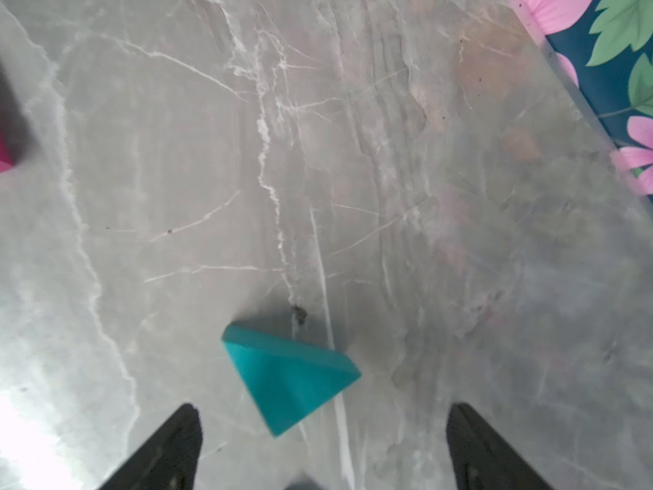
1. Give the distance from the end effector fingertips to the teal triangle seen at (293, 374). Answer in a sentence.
The separation between the fingertips and the teal triangle seen at (293, 374) measures 3.3 centimeters.
